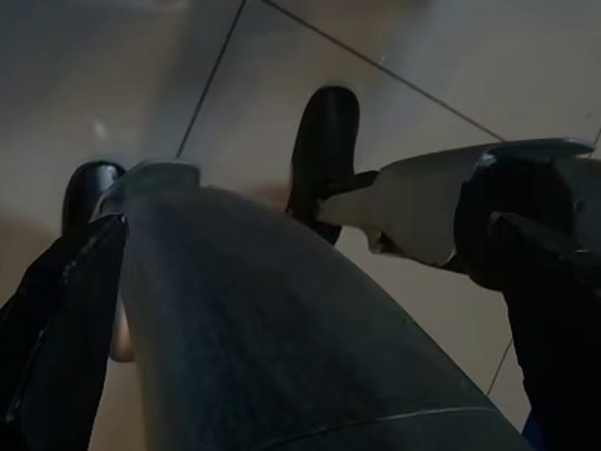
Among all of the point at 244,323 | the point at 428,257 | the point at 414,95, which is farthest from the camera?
the point at 414,95

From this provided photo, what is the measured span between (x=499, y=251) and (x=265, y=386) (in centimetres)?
5.5

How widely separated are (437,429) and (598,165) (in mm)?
248

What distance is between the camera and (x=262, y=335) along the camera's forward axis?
141 millimetres

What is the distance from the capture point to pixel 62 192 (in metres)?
0.578

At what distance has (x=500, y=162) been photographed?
1.191ft

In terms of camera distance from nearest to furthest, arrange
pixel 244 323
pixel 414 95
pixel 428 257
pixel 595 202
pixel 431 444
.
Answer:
1. pixel 431 444
2. pixel 244 323
3. pixel 595 202
4. pixel 428 257
5. pixel 414 95

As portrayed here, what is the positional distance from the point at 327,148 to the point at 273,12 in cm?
15.2

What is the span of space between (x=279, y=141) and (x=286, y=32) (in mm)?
115

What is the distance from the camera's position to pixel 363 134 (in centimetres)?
70.0

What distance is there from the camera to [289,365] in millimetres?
129

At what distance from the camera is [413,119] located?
0.727 metres

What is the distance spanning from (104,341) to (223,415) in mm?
39

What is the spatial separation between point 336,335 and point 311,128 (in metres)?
0.529

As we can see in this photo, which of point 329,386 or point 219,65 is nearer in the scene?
point 329,386

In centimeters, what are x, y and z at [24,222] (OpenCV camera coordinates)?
(-26.4, -0.3, 57.8)

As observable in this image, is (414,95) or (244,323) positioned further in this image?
(414,95)

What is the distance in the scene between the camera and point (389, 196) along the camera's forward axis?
479 mm

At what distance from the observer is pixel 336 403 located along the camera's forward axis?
0.117 meters

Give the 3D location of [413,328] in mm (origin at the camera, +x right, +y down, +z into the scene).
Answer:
(25, 23, 141)

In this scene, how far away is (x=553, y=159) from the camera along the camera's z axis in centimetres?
34.2

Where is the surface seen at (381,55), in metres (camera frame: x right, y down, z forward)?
(0.092, -0.194, 0.686)
